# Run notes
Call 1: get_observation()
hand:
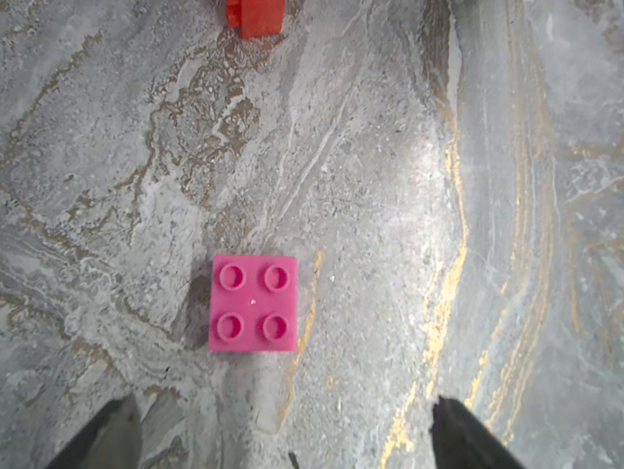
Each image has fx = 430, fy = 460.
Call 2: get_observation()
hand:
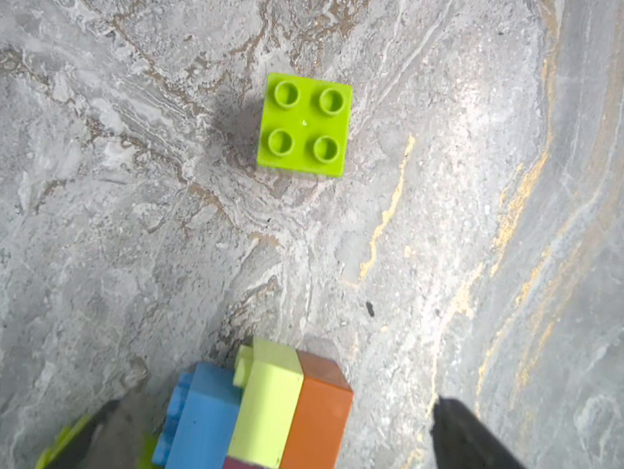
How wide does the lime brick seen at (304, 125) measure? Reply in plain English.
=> Looks like 0.031 m.
